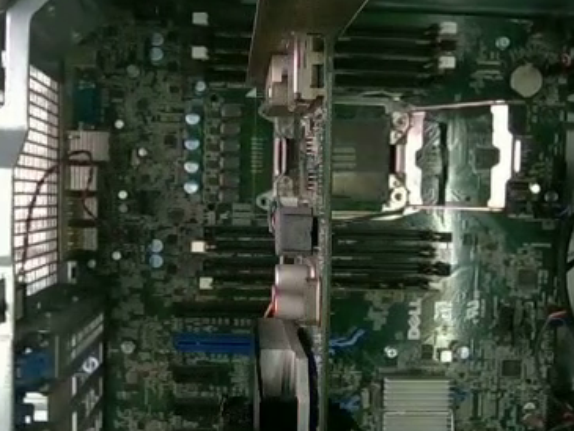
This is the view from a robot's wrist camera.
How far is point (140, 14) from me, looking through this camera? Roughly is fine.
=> 0.38 metres
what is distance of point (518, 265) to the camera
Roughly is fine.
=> 0.40 metres
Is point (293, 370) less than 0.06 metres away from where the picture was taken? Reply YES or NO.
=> NO
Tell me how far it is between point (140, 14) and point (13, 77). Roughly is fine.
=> 0.15 metres
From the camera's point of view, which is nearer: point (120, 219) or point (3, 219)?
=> point (3, 219)
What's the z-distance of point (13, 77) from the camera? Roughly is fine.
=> 0.24 metres
